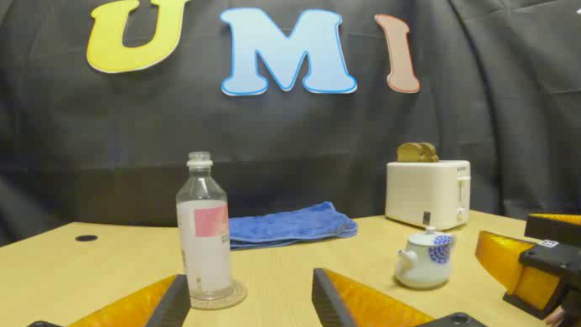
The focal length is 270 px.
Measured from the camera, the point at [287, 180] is 69 centimeters away.
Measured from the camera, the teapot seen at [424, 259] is 28 centimeters away.
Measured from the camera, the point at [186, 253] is 28 centimeters away.
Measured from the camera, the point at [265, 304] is 29 centimeters away.
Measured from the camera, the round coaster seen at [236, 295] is 30 centimeters away.
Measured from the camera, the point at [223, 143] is 66 centimeters away.
